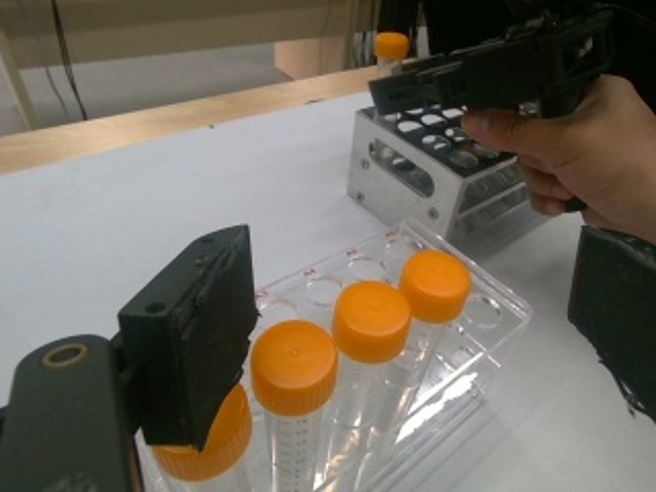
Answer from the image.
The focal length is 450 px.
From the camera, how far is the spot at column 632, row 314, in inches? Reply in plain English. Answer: The spot at column 632, row 314 is at a depth of 3.1 inches.
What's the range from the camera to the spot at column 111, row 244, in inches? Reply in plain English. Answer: The spot at column 111, row 244 sits 12.0 inches from the camera.
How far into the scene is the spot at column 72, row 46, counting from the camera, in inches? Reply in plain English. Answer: The z-distance from the camera to the spot at column 72, row 46 is 52.7 inches.
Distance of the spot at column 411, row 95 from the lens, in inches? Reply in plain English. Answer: In camera coordinates, the spot at column 411, row 95 has a depth of 10.7 inches.
